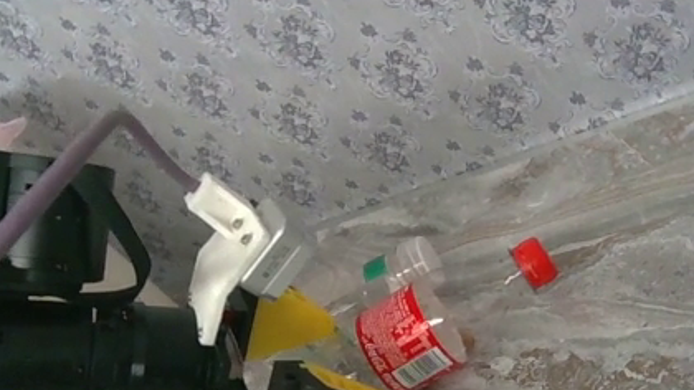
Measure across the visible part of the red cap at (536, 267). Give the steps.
Actual size ≈ 3.0 cm
Edges: (519, 242), (547, 283)
Size in pixels = √((547 − 519)² + (283 − 242)²) = 50 px
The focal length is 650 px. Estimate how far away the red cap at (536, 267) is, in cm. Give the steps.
Depth = focal length × actual size ÷ size in pixels = 650 × 3.0 ÷ 50 = 39.0 cm
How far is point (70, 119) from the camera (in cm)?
63.6
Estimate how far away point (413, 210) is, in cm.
57.4
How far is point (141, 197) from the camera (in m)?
0.71
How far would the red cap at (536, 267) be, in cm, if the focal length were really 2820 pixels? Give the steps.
Depth = focal length × actual size ÷ size in pixels = 2820 × 3.0 ÷ 50 = 169.2 cm
